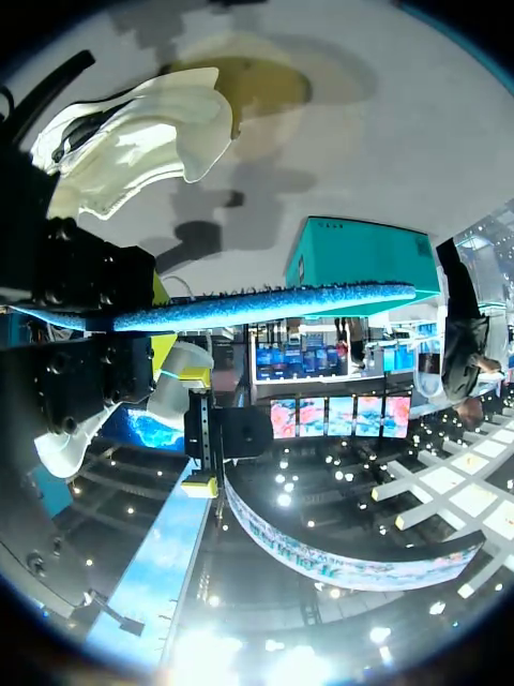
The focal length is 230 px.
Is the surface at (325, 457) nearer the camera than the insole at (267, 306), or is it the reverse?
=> The insole at (267, 306) sits closer.
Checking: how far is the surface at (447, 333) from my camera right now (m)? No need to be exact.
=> I'd say 1.2 m.
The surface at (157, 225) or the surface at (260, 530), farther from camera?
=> The surface at (260, 530), I'd say.
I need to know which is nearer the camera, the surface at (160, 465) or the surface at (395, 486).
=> The surface at (395, 486) is closest.
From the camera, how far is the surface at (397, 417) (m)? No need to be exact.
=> I'd say 5.8 m.
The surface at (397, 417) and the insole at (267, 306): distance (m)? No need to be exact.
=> Roughly 7.7 m in a straight line.
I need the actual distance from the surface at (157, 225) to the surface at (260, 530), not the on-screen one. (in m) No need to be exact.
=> It's about 5.0 m.
